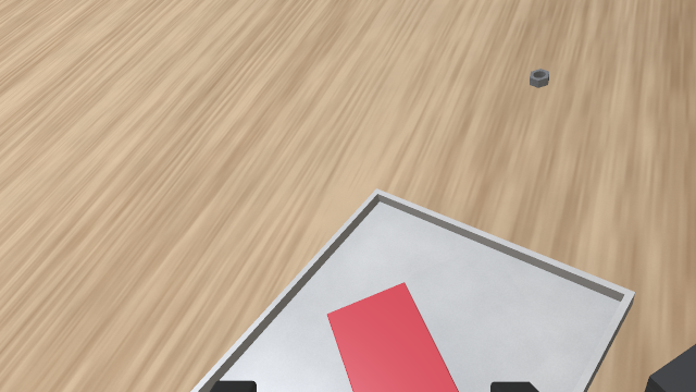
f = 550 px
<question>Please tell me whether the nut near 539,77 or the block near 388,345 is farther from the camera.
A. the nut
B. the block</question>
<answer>A</answer>
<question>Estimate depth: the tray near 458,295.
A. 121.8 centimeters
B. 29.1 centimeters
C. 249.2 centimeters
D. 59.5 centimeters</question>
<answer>B</answer>
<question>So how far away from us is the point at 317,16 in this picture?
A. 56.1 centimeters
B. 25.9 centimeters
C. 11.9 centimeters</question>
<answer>A</answer>
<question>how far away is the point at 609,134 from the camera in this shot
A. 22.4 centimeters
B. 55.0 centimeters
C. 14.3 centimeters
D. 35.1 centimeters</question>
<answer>D</answer>
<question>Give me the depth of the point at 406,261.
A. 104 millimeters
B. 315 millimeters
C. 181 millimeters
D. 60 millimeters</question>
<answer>B</answer>
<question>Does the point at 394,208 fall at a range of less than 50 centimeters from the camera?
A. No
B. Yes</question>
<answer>B</answer>
